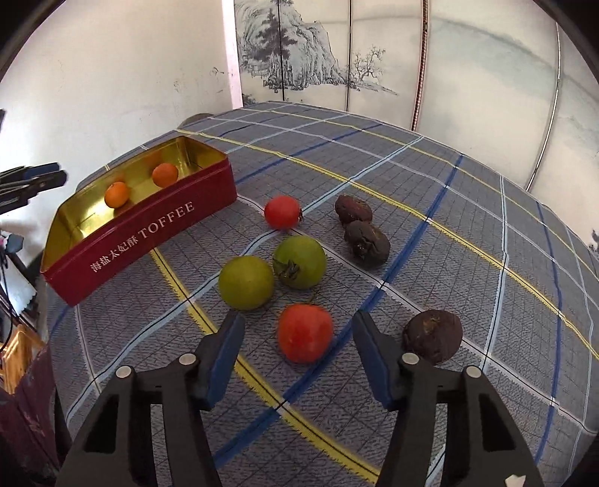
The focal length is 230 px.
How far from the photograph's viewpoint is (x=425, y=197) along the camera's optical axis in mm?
248

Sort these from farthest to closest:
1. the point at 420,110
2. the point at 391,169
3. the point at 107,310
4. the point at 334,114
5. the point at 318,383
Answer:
the point at 420,110, the point at 334,114, the point at 391,169, the point at 107,310, the point at 318,383

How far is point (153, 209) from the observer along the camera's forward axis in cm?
17.6

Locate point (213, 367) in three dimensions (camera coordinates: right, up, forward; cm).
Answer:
(-3.0, -4.0, 7.1)

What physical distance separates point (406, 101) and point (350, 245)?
87.4 centimetres

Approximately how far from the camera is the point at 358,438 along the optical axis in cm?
9.4

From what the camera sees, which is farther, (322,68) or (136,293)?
(322,68)

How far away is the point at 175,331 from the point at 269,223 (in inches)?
4.67

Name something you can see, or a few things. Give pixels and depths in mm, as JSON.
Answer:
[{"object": "red tomato", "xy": [305, 332], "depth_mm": 116}, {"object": "blue plaid cloth", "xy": [430, 187], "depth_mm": 267}]

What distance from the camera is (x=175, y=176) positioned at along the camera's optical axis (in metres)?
0.268

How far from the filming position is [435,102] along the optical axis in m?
0.576

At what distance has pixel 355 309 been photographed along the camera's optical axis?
15.1cm

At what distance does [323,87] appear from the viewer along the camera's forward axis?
1045 mm

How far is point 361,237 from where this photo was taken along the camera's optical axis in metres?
0.158

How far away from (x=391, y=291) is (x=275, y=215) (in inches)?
4.42

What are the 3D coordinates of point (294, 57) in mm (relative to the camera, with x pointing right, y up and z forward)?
(-24, 1187, 1005)

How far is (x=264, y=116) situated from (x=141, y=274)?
0.497 m
